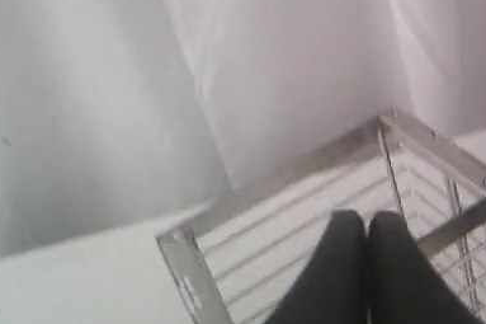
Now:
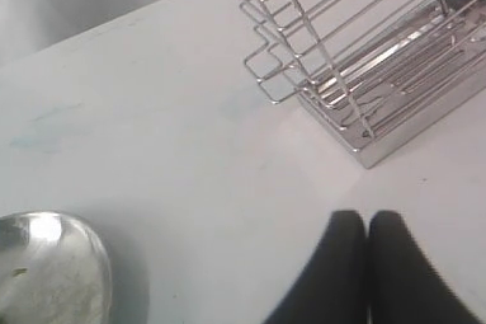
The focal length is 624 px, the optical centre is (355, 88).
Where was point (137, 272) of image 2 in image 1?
out of view
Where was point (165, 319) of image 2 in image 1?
out of view
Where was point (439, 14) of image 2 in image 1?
out of view
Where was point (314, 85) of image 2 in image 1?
out of view
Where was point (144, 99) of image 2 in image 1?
out of view
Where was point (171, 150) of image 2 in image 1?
out of view
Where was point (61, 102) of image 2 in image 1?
out of view
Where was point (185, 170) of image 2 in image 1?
out of view
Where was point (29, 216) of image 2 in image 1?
out of view
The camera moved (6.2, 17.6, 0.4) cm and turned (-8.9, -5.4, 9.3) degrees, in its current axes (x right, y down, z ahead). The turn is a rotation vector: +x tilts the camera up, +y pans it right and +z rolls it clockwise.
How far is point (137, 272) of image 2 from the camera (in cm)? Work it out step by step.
Match in image 1: out of view, so can't triangulate
Depth ≈ 39.5 cm
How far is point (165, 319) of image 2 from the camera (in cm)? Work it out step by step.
Match in image 1: out of view, so can't triangulate
Depth ≈ 35.7 cm
